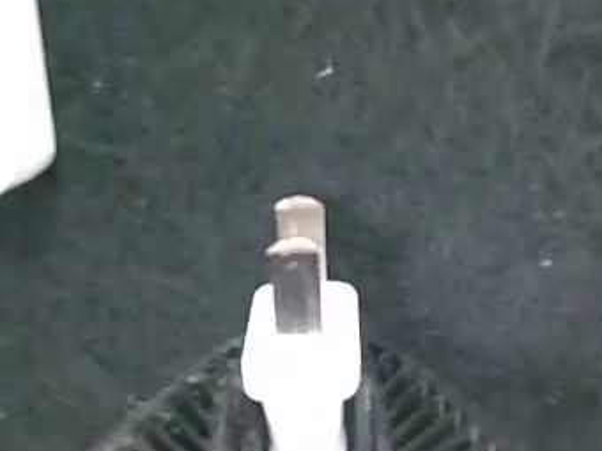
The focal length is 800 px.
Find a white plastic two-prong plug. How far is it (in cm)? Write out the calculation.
Location: (303, 328)
Opposite edges: (243, 374), (360, 374)
Span in pixels = 360 - 243 = 117 px
Actual span ≈ 1.6 cm
Distance = focal length · actual span / span in pixels = 800 · 1.6 / 117 = 10.9 cm
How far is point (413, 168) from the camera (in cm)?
11.3
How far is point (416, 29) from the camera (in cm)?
10.7
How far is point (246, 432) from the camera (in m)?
0.11
